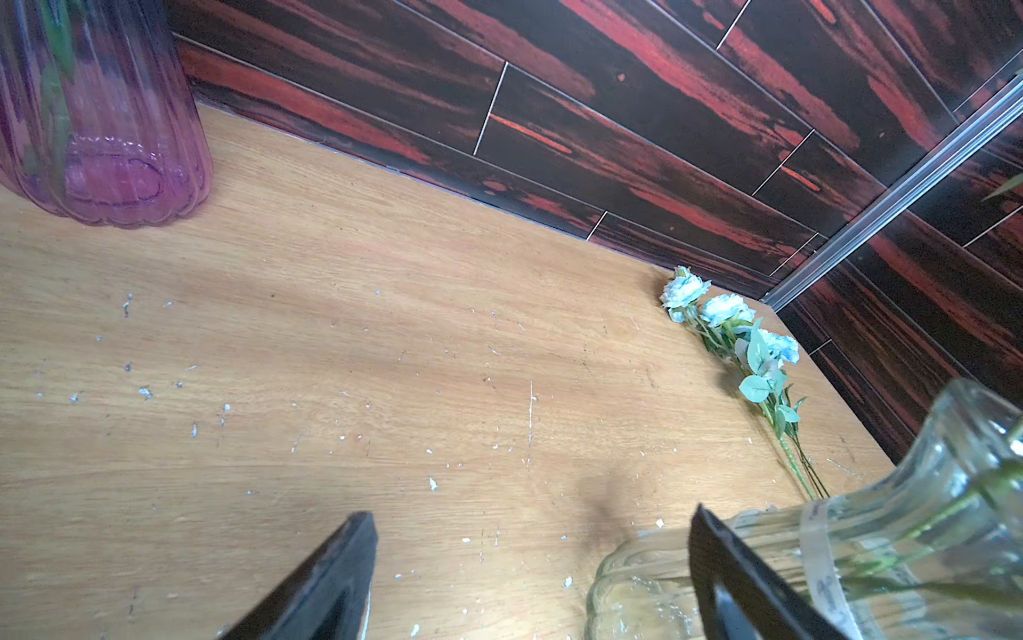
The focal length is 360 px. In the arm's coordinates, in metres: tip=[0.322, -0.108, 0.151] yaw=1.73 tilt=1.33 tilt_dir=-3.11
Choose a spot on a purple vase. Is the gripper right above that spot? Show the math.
Purple vase: at (105, 127)
Where the gripper would land: (399, 632)
Gap right in the image ~ -0.243 m
Gap up in the image ~ 0.199 m
Image right, in the arm's axes = (cos(yaw), sin(yaw)) = (cos(1.73), sin(1.73)) = (-0.159, 0.987)
Image up, in the arm's axes = (-sin(yaw), cos(yaw)) = (-0.987, -0.159)
Move = gap right * image right + gap up * image up = -0.243 * (-0.159, 0.987) + 0.199 * (-0.987, -0.159) = (-0.158, -0.271) m
Target = tip + move = (0.322, -0.108) + (-0.158, -0.271) = (0.164, -0.379) m
Distance to move = sqrt((-0.158)**2 + (-0.271)**2) = 0.314 m
Lined up (within 0.02 m)? 0.314 >= 0.02, so no
